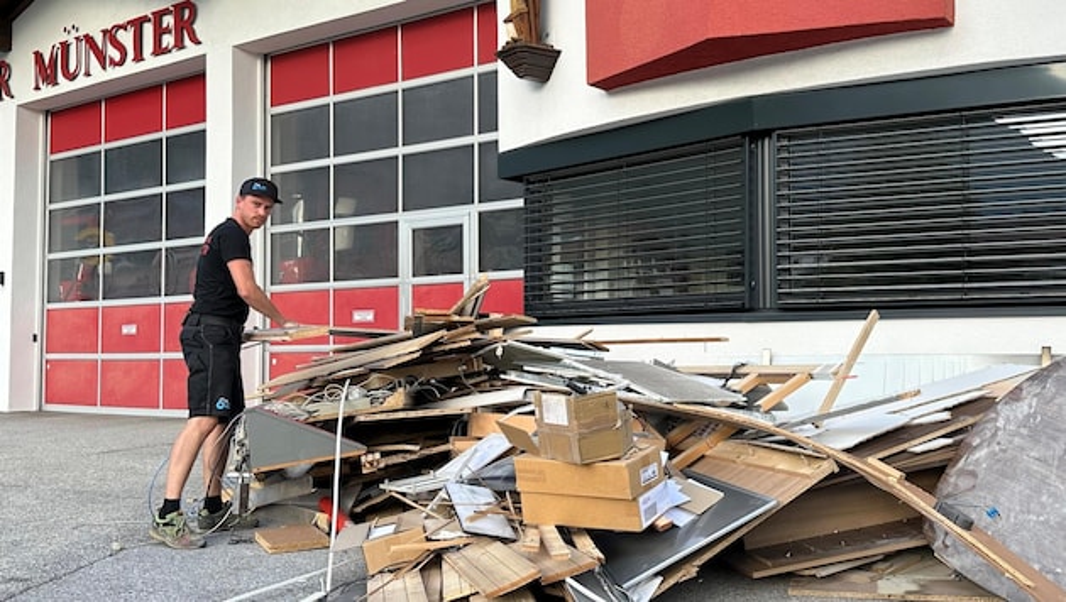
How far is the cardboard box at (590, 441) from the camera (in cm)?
335.4
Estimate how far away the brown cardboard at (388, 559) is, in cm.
353.5
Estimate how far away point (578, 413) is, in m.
3.363
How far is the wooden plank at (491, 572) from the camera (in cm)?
319.9
